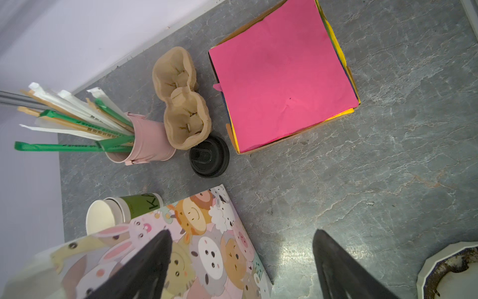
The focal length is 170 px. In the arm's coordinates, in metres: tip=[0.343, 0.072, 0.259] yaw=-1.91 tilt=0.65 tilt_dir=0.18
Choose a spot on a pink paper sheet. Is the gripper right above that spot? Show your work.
Pink paper sheet: pixel (286, 85)
Where the gripper would land: (286, 185)
Offset right in the picture ~ 0.008 m
Offset up in the picture ~ 0.163 m
Picture right, in the arm's axes = (cos(yaw), sin(yaw)) = (cos(-1.91), sin(-1.91)) = (-0.333, -0.943)
Picture up, in the arm's axes = (-sin(yaw), cos(yaw)) = (0.943, -0.333)
Move = offset right * picture right + offset up * picture up = 0.008 * (-0.333, -0.943) + 0.163 * (0.943, -0.333) = (0.151, -0.062) m
Target = tip + move = (0.343, 0.072) + (0.151, -0.062) = (0.494, 0.010) m
Length of the move = sqrt(0.151**2 + (-0.062)**2) = 0.163 m
Lined up (within 0.02 m)? 0.163 >= 0.02, so no
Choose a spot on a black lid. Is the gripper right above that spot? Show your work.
Black lid: pixel (209, 154)
Where the gripper would land: (286, 185)
Offset right in the picture ~ -0.152 m
Offset up in the picture ~ 0.056 m
Picture right, in the arm's axes = (cos(yaw), sin(yaw)) = (cos(-1.91), sin(-1.91)) = (-0.333, -0.943)
Picture up, in the arm's axes = (-sin(yaw), cos(yaw)) = (0.943, -0.333)
Move = offset right * picture right + offset up * picture up = -0.152 * (-0.333, -0.943) + 0.056 * (0.943, -0.333) = (0.103, 0.125) m
Target = tip + move = (0.343, 0.072) + (0.103, 0.125) = (0.446, 0.197) m
Length of the move = sqrt(0.103**2 + 0.125**2) = 0.162 m
Lined up (within 0.02 m)? 0.162 >= 0.02, so no
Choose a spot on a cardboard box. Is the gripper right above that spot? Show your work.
Cardboard box: pixel (243, 28)
Where the gripper would land: (286, 185)
Offset right in the picture ~ -0.066 m
Offset up in the picture ~ 0.269 m
Picture right, in the arm's axes = (cos(yaw), sin(yaw)) = (cos(-1.91), sin(-1.91)) = (-0.333, -0.943)
Picture up, in the arm's axes = (-sin(yaw), cos(yaw)) = (0.943, -0.333)
Move = offset right * picture right + offset up * picture up = -0.066 * (-0.333, -0.943) + 0.269 * (0.943, -0.333) = (0.276, -0.027) m
Target = tip + move = (0.343, 0.072) + (0.276, -0.027) = (0.619, 0.045) m
Length of the move = sqrt(0.276**2 + (-0.027)**2) = 0.277 m
Lined up (within 0.02 m)? 0.277 >= 0.02, so no
